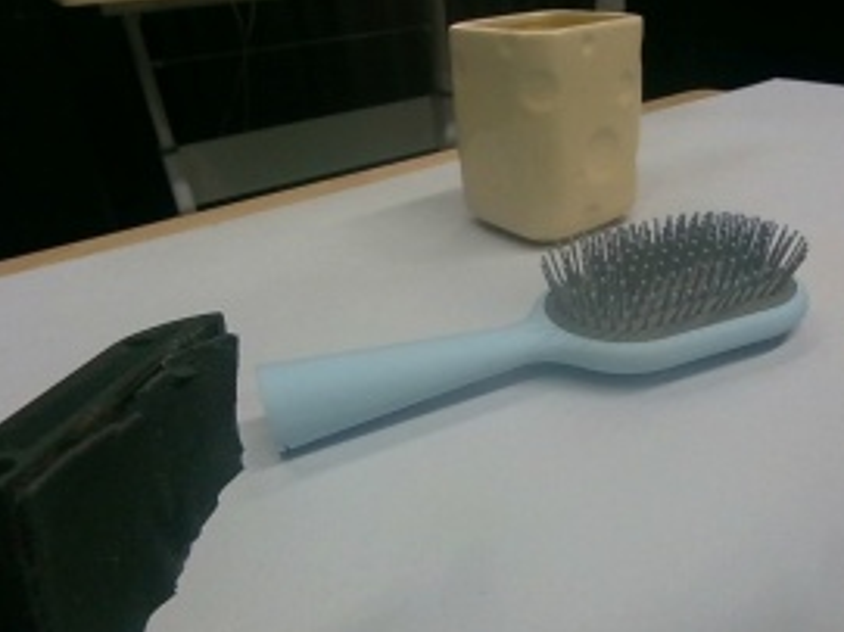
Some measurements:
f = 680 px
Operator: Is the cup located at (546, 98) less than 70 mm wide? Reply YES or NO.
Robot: NO
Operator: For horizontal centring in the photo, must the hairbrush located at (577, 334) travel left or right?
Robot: left
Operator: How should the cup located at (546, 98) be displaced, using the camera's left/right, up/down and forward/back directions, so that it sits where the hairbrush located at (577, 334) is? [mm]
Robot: 7 mm to the right; 113 mm down; 76 mm back
